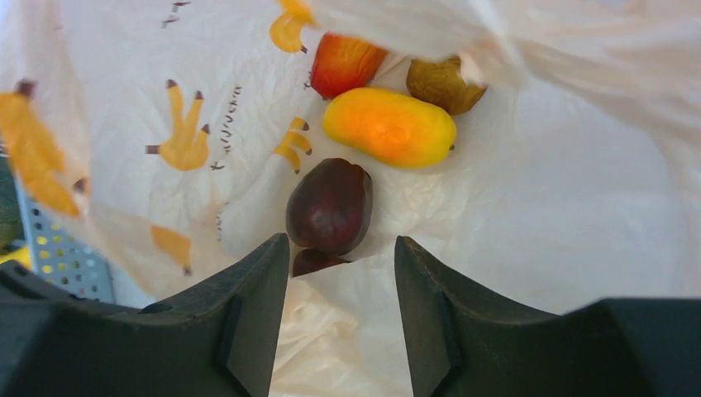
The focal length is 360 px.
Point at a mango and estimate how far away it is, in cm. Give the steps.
Position in the image: (388, 126)
Endpoints: (328, 105), (449, 149)
Span in pixels = √((449 − 328)² + (149 − 105)²) = 129 px
True span ≈ 11.4 cm
Distance = focal length × true span ÷ span in pixels = 360 × 11.4 ÷ 129 = 31.8 cm
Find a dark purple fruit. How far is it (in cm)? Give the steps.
Position in the image: (330, 205)
Endpoints: (317, 248), (346, 161)
Span in pixels = √((346 − 317)² + (248 − 161)²) = 92 px
True span ≈ 7.8 cm
Distance = focal length × true span ÷ span in pixels = 360 × 7.8 ÷ 92 = 30.5 cm
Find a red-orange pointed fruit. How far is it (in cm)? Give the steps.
Position in the image: (345, 62)
Endpoints: (332, 98), (357, 38)
Span in pixels = √((357 − 332)² + (98 − 38)²) = 65 px
True span ≈ 5.7 cm
Distance = focal length × true span ÷ span in pixels = 360 × 5.7 ÷ 65 = 31.6 cm
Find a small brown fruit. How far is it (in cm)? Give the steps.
Position in the image: (444, 83)
Endpoints: (410, 65), (479, 98)
Span in pixels = √((479 − 410)² + (98 − 65)²) = 76 px
True span ≈ 6.5 cm
Distance = focal length × true span ÷ span in pixels = 360 × 6.5 ÷ 76 = 30.8 cm
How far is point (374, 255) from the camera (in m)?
0.339
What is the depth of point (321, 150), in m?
0.360
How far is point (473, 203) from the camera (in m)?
0.321
